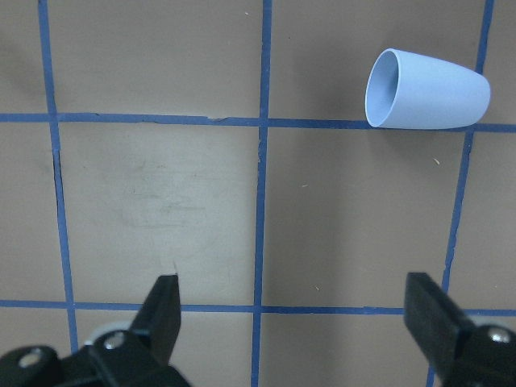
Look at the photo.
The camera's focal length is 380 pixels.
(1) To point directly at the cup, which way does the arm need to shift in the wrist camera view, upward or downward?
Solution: up
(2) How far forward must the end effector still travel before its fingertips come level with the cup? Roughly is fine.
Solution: 8in
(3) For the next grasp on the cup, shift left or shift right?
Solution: right
